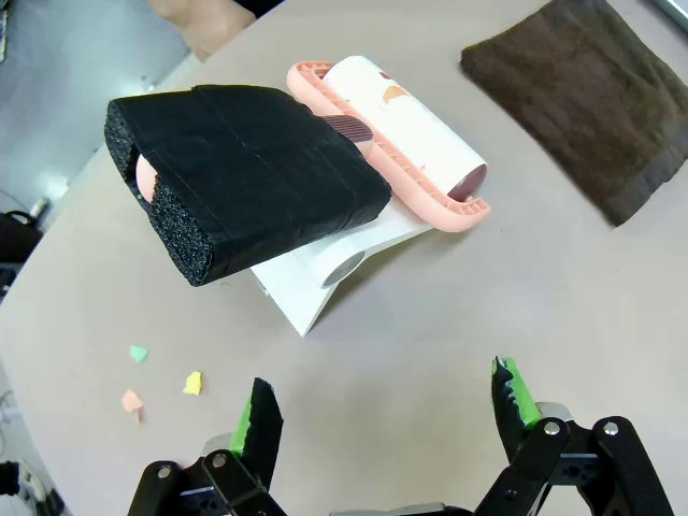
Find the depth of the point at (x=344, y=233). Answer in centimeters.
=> approximately 15.7 cm
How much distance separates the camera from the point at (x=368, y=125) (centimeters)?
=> approximately 18.4 cm
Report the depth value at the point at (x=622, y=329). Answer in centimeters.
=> approximately 21.1 cm
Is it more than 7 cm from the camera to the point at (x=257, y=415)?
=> yes
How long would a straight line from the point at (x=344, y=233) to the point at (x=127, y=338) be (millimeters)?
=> approximately 218 mm
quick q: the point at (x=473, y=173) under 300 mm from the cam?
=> yes
